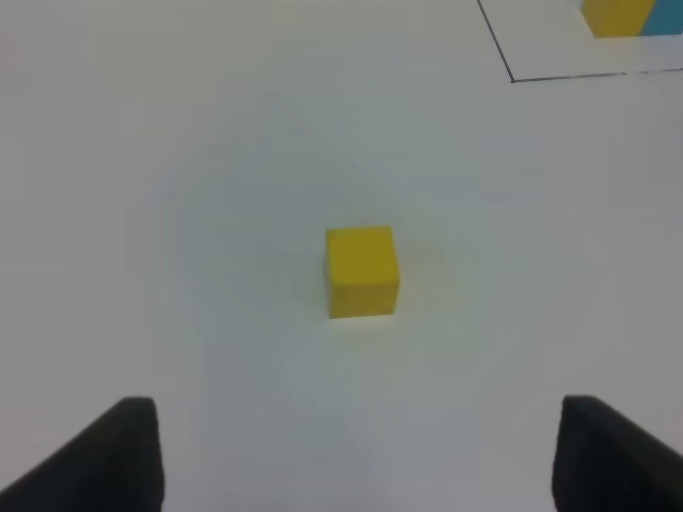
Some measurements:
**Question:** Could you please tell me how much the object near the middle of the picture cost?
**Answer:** Sorry, the photo can't show its price.

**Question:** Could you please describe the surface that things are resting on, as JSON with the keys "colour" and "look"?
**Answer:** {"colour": "pale grey or white", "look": "smooth and flat, with a thin dark line near the top right"}

**Question:** The small yellow cube at [363, 272] width?
**Answer:** Best guess: 0.041 metres.

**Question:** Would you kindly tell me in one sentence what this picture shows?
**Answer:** A yellow cube sits on a pale, smooth surface between two dark gripper fingers at the bottom corners, with part of a yellow block and a blue block visible at the top right.

**Question:** How far from the camera would you say the small yellow cube at [363, 272] is?
**Answer:** It's about 0.362 metres away.

